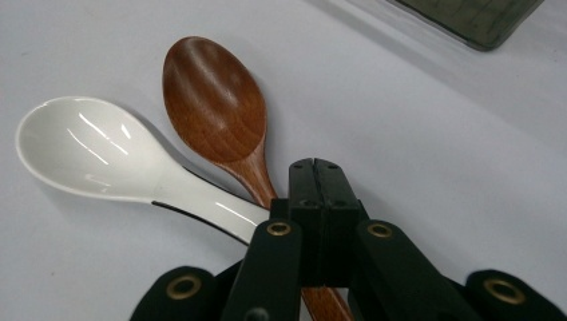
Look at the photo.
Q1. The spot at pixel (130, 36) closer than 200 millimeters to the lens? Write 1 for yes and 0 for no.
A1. 1

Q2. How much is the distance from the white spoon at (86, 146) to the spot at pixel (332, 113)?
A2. 116 millimeters

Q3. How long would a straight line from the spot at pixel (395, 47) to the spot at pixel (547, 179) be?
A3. 92 millimeters

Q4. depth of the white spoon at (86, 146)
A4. 134 millimeters

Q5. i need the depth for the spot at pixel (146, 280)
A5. 115 millimeters

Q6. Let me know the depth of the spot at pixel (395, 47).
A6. 153 millimeters

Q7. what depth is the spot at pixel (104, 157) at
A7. 133 millimeters

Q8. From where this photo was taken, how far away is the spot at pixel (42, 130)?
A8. 132 millimeters

